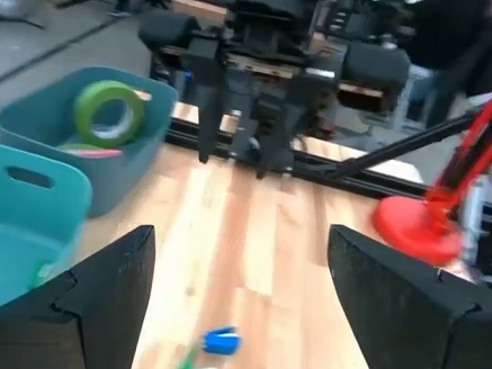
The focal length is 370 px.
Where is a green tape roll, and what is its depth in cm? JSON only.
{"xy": [107, 137], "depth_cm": 64.4}
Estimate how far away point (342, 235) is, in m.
0.10
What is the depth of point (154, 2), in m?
3.89
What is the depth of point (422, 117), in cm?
189.0
